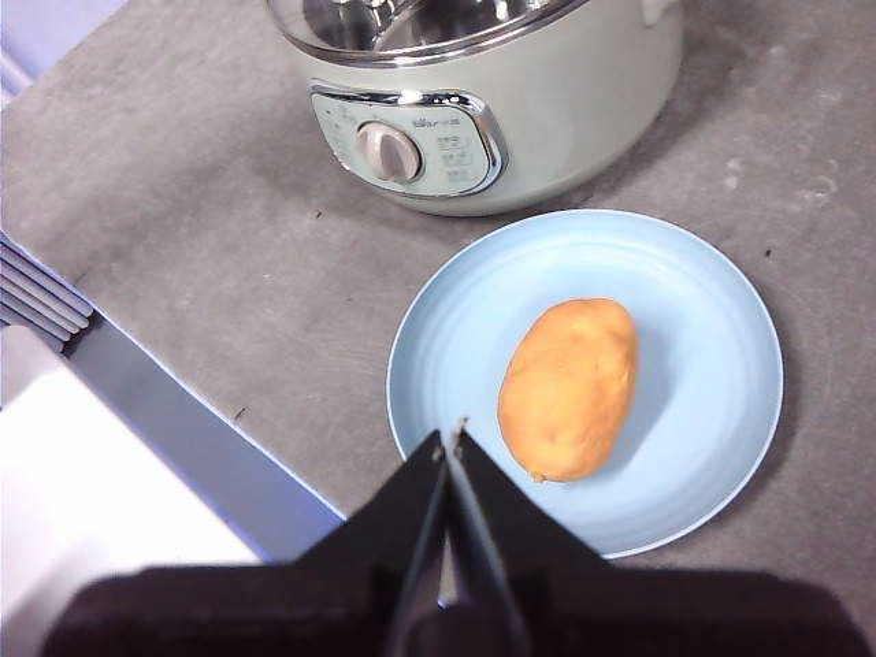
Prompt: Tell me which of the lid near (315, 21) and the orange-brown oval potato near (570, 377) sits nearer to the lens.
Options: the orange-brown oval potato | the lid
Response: the orange-brown oval potato

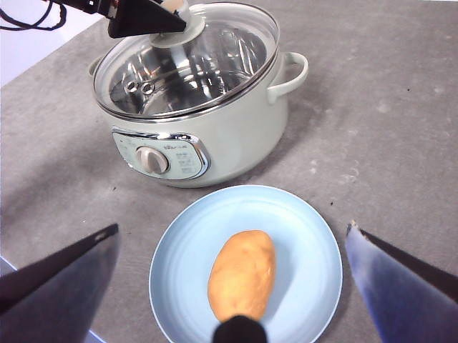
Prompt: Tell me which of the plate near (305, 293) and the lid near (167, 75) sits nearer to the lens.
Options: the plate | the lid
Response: the plate

